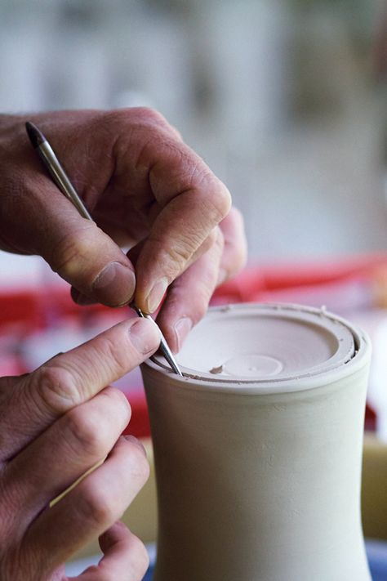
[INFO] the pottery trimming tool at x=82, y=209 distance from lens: 42.0 centimetres
